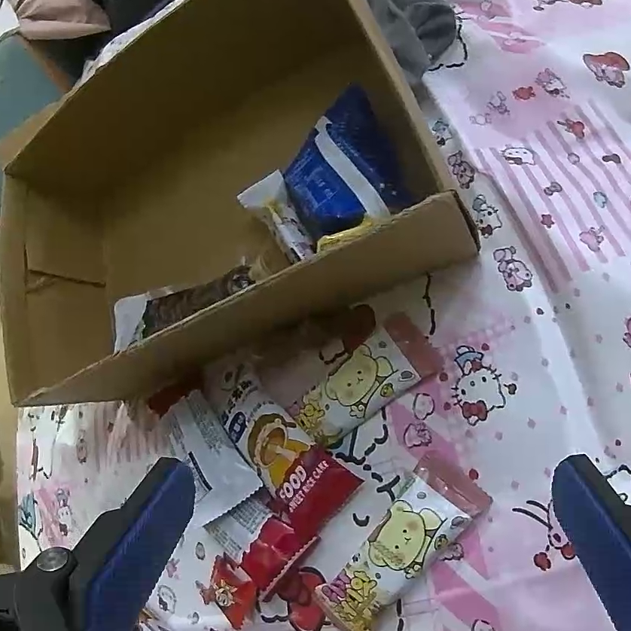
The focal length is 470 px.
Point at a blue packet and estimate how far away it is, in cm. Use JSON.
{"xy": [345, 176], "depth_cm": 22.9}
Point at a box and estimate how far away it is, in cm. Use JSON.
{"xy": [123, 190], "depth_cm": 33.2}
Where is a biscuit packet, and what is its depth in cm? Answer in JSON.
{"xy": [440, 502], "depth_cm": 19.0}
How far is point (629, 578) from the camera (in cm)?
6.7
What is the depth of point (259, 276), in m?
0.261
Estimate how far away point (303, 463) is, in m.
0.214
